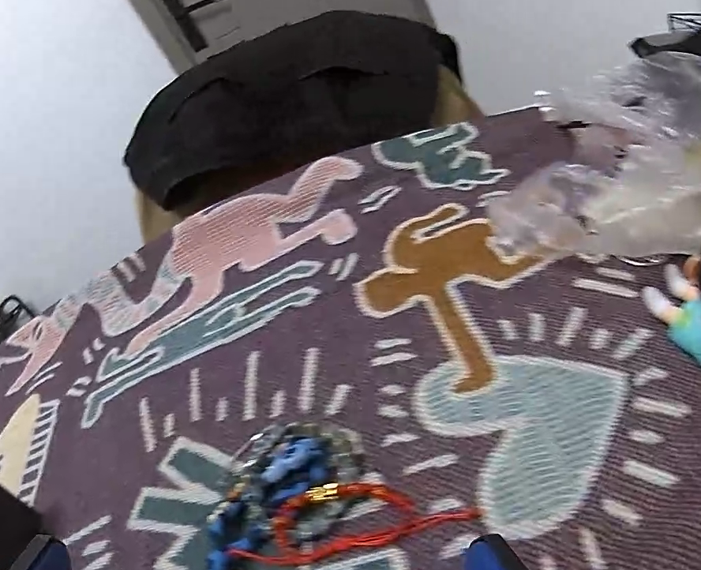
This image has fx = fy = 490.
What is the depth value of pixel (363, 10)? 1528mm
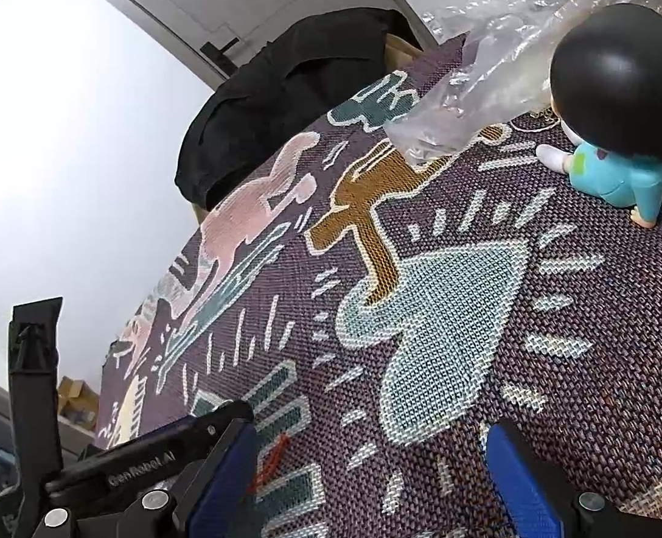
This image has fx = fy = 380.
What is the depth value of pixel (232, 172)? 629mm
